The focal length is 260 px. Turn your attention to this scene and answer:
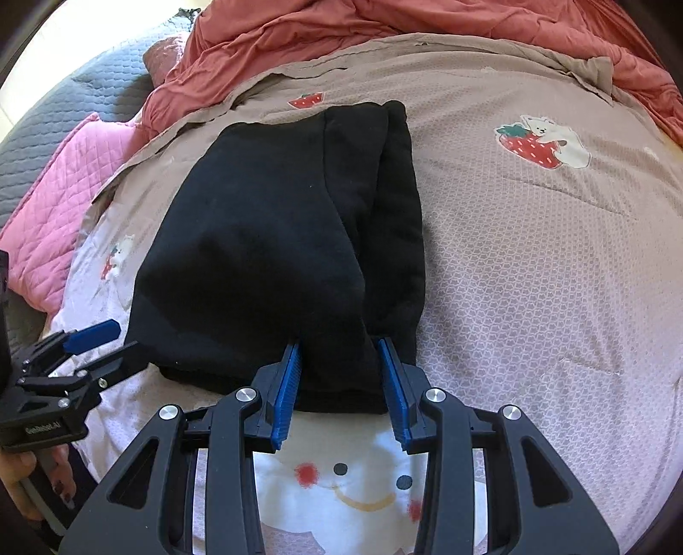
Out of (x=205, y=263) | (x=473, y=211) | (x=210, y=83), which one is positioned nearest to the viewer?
(x=205, y=263)

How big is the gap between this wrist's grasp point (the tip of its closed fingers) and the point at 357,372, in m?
0.027

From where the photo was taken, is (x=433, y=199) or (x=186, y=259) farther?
(x=433, y=199)

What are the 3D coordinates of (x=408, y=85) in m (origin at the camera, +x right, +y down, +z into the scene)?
(0.089, -0.249, 0.258)

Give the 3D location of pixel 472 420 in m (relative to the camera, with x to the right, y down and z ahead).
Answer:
(0.042, 0.044, 0.067)

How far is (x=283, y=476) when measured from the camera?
11.2 cm

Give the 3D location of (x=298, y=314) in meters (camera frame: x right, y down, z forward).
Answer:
(-0.017, 0.014, 0.108)

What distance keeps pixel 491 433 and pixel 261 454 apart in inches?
4.79

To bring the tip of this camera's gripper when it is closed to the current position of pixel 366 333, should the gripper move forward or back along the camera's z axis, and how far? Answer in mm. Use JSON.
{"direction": "back", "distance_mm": 25}

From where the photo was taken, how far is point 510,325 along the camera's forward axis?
0.371 ft

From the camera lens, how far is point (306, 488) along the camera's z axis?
10.6 centimetres

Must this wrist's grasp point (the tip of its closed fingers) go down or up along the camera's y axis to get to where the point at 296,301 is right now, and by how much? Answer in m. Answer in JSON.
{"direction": "up", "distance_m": 0.028}

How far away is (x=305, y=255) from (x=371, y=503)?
125 millimetres

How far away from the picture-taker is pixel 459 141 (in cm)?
18.9

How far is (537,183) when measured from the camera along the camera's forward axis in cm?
14.4

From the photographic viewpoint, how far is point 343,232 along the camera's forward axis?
115 mm

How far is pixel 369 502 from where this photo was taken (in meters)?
0.094

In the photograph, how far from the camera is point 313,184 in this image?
13.6cm

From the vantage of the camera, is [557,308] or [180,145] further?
[180,145]

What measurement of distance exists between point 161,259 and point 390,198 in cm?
14.4

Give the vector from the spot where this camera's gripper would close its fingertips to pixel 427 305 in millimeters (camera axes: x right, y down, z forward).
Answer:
(46, -24, 6)

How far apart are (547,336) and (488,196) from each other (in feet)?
0.336

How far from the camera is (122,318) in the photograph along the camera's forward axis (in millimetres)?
224

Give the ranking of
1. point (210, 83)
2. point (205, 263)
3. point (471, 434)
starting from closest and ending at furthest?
point (471, 434), point (205, 263), point (210, 83)

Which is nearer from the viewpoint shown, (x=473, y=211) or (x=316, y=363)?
(x=316, y=363)

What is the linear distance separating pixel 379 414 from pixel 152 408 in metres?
0.179

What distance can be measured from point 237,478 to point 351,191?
0.129 meters
